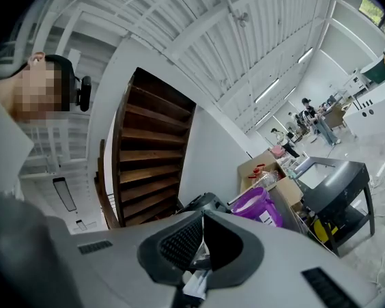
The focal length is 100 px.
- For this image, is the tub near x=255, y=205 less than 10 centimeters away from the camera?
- No.
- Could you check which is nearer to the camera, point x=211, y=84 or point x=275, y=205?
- Point x=275, y=205.
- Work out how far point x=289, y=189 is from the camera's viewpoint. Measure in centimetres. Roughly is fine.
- 60 centimeters.
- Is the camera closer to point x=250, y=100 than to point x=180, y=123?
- No.
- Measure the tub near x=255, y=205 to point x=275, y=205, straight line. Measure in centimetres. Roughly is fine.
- 27 centimeters.
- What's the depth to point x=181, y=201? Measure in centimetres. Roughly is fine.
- 214 centimeters.
